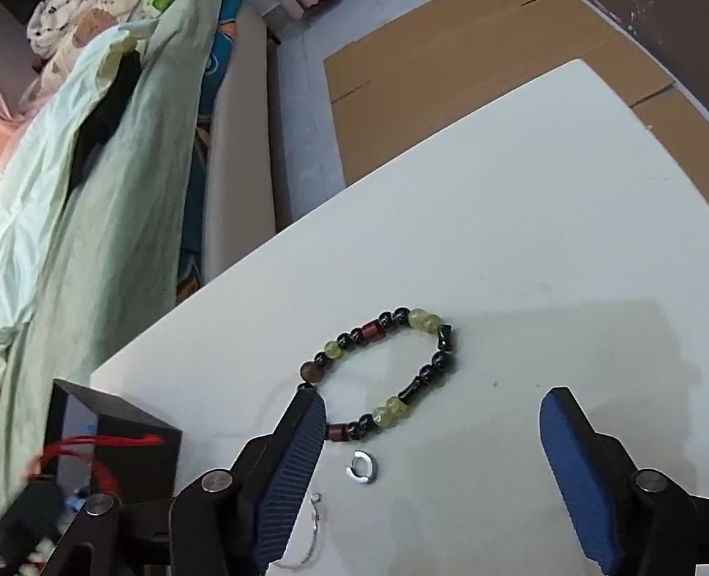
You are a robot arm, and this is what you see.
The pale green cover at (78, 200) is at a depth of 58.6 centimetres.
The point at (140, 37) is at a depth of 61.7 centimetres.
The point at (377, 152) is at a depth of 86.8 centimetres.
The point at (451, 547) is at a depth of 13.3 centimetres.
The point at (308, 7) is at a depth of 127.1 centimetres.
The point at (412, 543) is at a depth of 14.2 centimetres.
